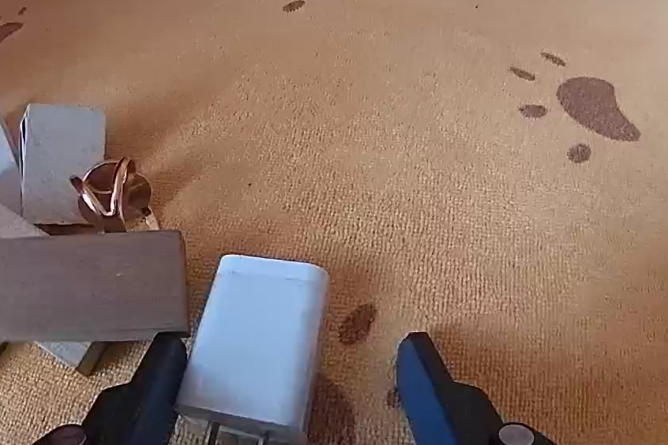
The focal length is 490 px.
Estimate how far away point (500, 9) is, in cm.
22.6
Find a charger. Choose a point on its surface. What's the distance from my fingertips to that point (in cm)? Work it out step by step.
Where the fingertips would meet: pixel (299, 352), depth ≈ 12.9 cm
Charger: pixel (254, 350), depth ≈ 10.8 cm
Ahead = object depth − fingertip depth = 10.8 − 12.9 = -2.1 cm
Right of the fingertips ≈ -1.0 cm
Down from the fingertips ≈ -0.6 cm
Total distance = √(ahead² + right² + down²) = √((-2.1)² + (-1.0)² + (-0.6)²) = 2.4 cm
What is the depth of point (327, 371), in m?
0.12
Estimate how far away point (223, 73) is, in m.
0.21
